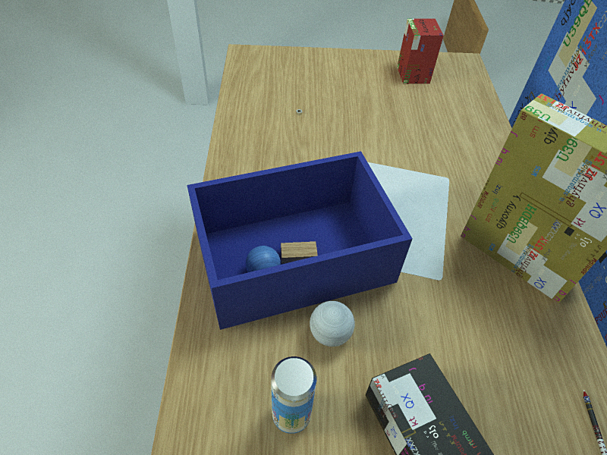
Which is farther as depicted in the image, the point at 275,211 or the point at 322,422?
the point at 275,211

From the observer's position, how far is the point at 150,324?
5.237ft

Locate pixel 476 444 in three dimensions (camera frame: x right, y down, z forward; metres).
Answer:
(0.211, 0.263, 0.576)

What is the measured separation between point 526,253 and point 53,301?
1.515 metres

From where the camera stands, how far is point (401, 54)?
1.166 m

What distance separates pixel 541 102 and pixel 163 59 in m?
2.357

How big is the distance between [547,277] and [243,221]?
1.698ft

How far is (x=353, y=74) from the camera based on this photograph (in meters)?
1.181

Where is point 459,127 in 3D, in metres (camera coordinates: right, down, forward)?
(0.350, -0.224, 1.065)

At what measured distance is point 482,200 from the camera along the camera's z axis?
0.782 metres

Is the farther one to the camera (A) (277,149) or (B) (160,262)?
(B) (160,262)

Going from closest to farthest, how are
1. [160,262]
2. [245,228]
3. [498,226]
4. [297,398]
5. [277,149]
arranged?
[297,398], [498,226], [245,228], [277,149], [160,262]

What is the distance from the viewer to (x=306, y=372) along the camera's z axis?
55.2cm

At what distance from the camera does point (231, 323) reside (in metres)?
0.724

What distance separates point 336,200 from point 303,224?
7.9cm

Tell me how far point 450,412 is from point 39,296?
60.00 inches

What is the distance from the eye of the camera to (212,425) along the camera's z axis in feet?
2.096

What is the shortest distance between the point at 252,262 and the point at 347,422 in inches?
10.72

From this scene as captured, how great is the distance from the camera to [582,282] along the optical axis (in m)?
1.072

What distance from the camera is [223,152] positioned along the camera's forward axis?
98.3 centimetres

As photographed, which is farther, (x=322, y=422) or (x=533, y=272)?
(x=533, y=272)

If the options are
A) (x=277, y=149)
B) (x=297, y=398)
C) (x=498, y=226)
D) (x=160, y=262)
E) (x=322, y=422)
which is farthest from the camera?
(x=160, y=262)

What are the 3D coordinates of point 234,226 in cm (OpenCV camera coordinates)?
(-12.4, -0.2, 85.0)
